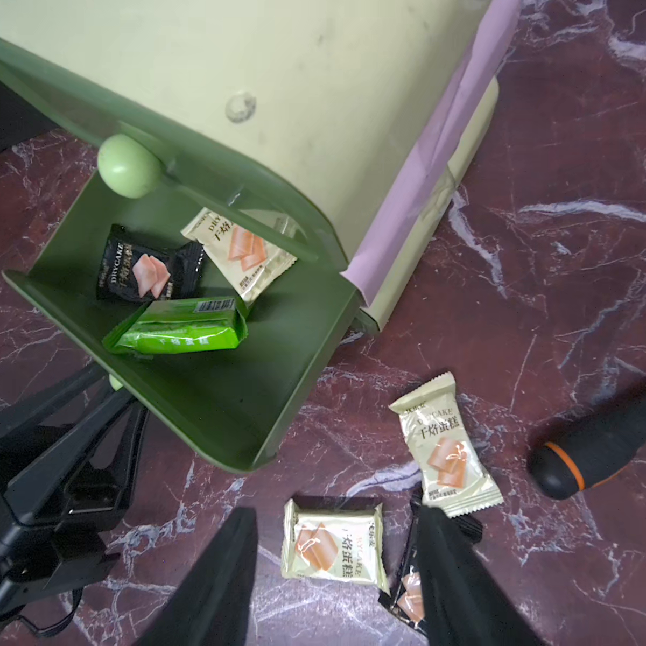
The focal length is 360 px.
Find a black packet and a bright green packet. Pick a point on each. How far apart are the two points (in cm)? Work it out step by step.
Black packet: pixel (123, 252), depth: about 26.6 cm
Bright green packet: pixel (190, 324), depth: about 20.9 cm
Offset across the image: about 8.7 cm
Depth offset = 26.6 - 20.9 = 5.7 cm
Straight-line distance = sqrt(offset across the image^2 + depth offset^2) = sqrt(8.7^2 + 5.7^2) = 10.4 cm
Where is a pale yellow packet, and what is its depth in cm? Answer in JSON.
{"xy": [460, 487], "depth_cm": 25.7}
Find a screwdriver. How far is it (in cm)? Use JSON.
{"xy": [585, 456], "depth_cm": 23.4}
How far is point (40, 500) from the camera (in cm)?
17.4
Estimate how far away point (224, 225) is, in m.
0.25
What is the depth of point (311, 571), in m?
0.27
